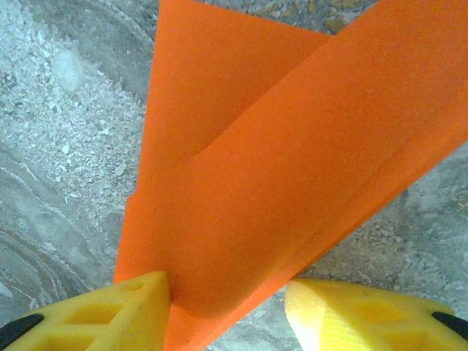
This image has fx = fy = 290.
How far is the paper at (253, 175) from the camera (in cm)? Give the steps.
Real size ≈ 7.9 cm
Edge pixels: (138, 175), (421, 175)
Apparent size = 421 − 138 = 283 px
Distance from the camera = focal length × real size ÷ apparent size = 290 × 7.9 ÷ 283 = 8.1 cm
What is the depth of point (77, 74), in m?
0.087
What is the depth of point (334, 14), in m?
0.062
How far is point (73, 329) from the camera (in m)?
0.059
